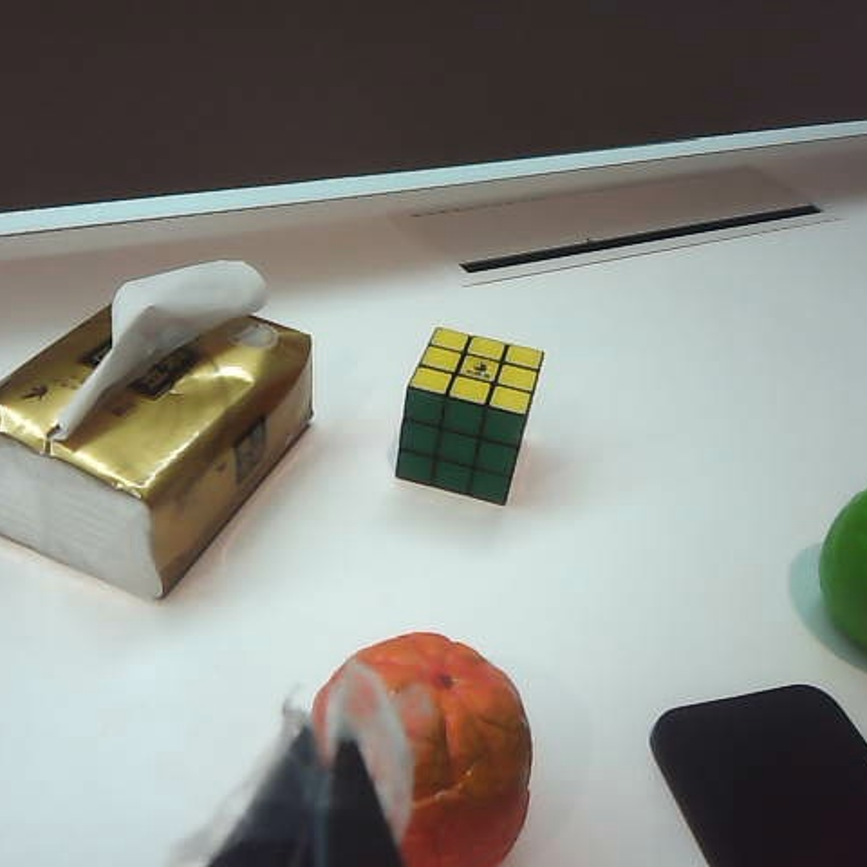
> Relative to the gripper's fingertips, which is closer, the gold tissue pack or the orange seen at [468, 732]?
the orange
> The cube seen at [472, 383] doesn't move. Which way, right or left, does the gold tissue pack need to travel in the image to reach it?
right
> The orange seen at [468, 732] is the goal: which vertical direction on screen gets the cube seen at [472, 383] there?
down
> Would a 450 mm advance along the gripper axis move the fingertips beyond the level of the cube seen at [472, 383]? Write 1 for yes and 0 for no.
1
